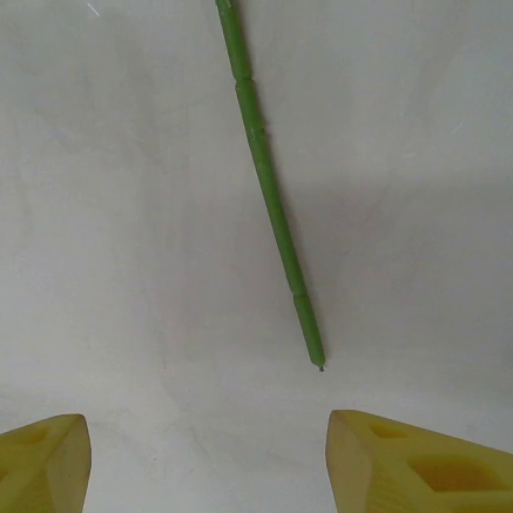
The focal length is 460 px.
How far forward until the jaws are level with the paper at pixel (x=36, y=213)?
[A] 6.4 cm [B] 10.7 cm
[B]
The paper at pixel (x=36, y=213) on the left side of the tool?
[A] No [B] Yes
[B]
